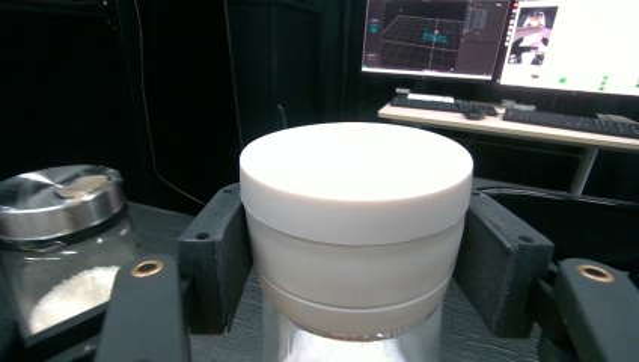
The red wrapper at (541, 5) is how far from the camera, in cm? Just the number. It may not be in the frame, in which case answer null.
null

So how far away from us is the spot at (620, 225) in this picture, in cm? Just the number.
58.8

Give a pixel on the white-capped jar, and its distance along the optical axis in cm. It may not be in the frame, in which case answer null.
(354, 227), 6.3cm

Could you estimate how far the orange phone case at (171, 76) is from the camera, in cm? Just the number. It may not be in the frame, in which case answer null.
null

